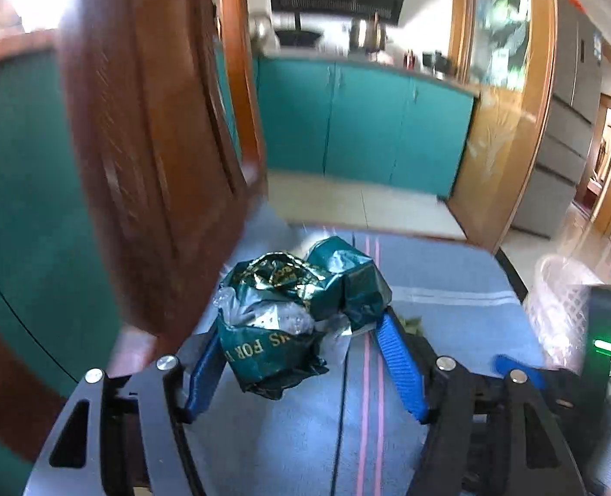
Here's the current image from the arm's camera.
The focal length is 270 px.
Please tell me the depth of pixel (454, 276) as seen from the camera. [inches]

About 13.3 inches from the camera.

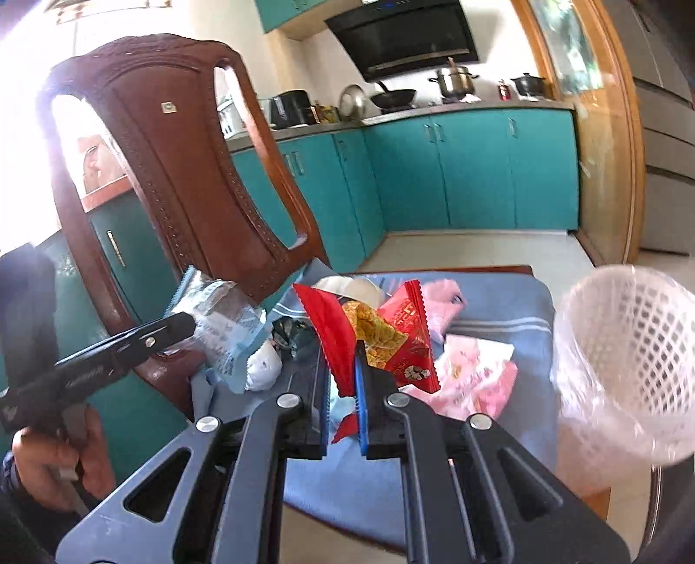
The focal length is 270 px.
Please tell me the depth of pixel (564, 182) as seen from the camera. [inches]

About 40.5 inches from the camera.

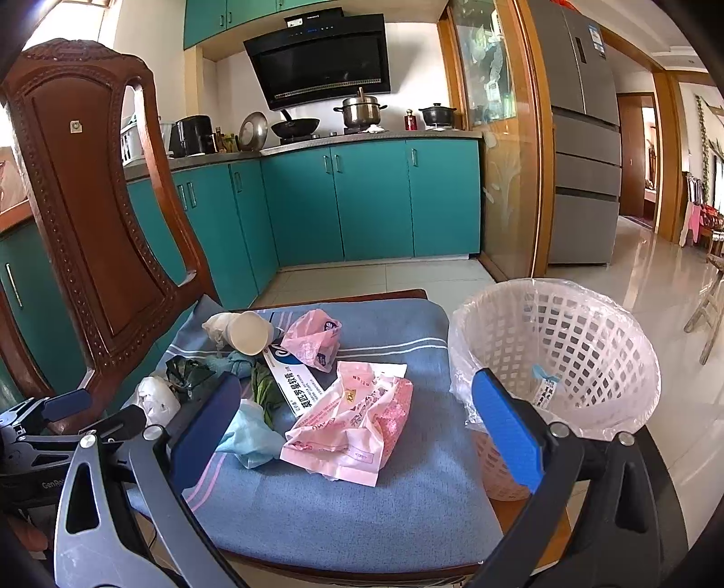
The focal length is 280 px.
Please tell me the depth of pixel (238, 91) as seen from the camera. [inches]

About 61.5 inches from the camera.

